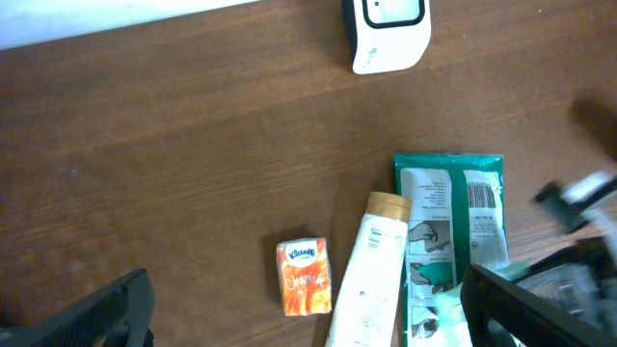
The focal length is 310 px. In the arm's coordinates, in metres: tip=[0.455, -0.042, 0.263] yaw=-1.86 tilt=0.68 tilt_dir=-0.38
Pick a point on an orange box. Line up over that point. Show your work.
Orange box: pixel (303, 263)
Spot straight below the gripper: (290, 255)
Gap right in the image ≈ 0.013 m
Gap up in the image ≈ -0.009 m
Image right, in the arm's axes = (cos(yaw), sin(yaw)) = (cos(-1.86), sin(-1.86)) = (-0.285, -0.958)
Image up, in the arm's axes = (-sin(yaw), cos(yaw)) = (0.958, -0.285)
Move = gap right × image right + gap up × image up = 0.013 × (-0.285, -0.958) + (-0.009) × (0.958, -0.285) = (-0.012, -0.010) m
New position = tip + move = (0.455, -0.042) + (-0.012, -0.010) = (0.443, -0.052) m
Distance to move = √((-0.012)² + (-0.010)²) = 0.016 m
Lined up before the move (within 0.02 m)? 0.016 < 0.02, so yes
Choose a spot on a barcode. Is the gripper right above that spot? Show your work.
Barcode: pixel (480, 194)
Spot straight below the gripper: (290, 255)
Gap right in the image ≈ 0.227 m
Gap up in the image ≈ 0.073 m
Image right, in the arm's axes = (cos(yaw), sin(yaw)) = (cos(-1.86), sin(-1.86)) = (-0.285, -0.958)
Image up, in the arm's axes = (-sin(yaw), cos(yaw)) = (0.958, -0.285)
Move = gap right × image right + gap up × image up = 0.227 × (-0.285, -0.958) + 0.073 × (0.958, -0.285) = (0.005, -0.238) m
New position = tip + move = (0.455, -0.042) + (0.005, -0.238) = (0.460, -0.280) m
Distance to move = √(0.005² + (-0.238)²) = 0.238 m
Lined up (within 0.02 m)? 0.238 ≥ 0.02, so no
